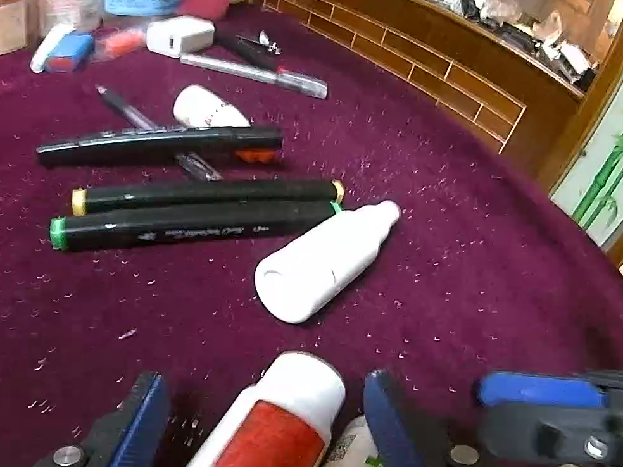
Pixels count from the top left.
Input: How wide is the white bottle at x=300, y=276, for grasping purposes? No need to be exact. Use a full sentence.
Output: The physical width of the white bottle at x=300, y=276 comes out to 3 centimeters.
